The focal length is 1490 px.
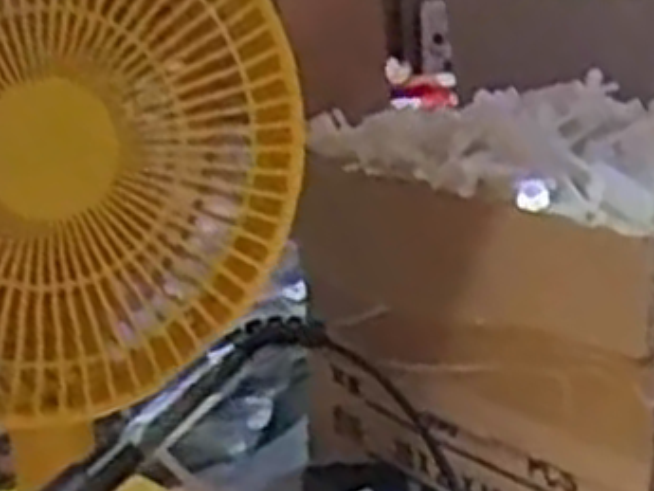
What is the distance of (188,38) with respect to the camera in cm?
61.7

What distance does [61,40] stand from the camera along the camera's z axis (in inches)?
24.08

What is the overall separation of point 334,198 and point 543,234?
139 millimetres

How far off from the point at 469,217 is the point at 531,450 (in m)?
0.16

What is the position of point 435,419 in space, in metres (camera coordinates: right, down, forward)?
(0.052, 0.084, 0.718)

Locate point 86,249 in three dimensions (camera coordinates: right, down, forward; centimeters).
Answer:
(-9.5, 0.2, 61.2)

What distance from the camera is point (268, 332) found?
1.625ft

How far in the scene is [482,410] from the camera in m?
0.69

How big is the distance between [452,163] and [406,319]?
124mm

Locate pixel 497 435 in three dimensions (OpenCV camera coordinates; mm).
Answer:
(78, 88, 682)

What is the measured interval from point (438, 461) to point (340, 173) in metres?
0.15

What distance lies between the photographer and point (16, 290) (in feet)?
1.98

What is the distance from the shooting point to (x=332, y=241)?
2.493ft

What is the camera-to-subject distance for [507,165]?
682 mm

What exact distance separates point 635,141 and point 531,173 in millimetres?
92

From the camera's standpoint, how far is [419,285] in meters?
0.78

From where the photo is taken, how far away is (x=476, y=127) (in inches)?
28.09
